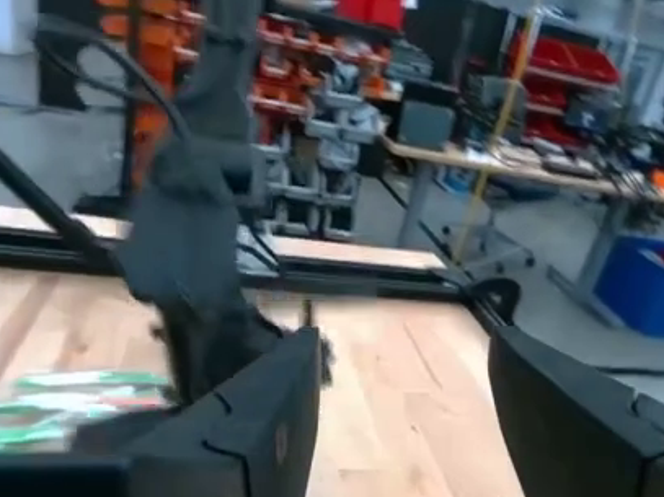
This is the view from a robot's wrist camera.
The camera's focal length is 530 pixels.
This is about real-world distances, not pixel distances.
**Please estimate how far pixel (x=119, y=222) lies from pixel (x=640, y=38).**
571.3 cm

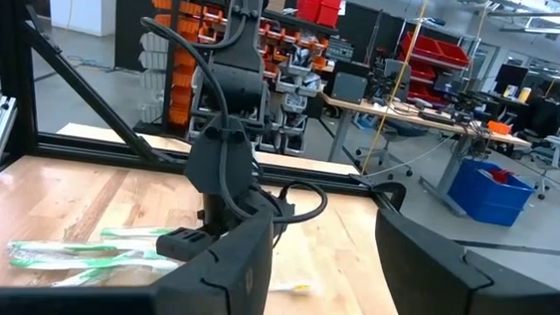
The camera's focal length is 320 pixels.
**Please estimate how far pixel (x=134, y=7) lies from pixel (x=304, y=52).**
266.7 cm

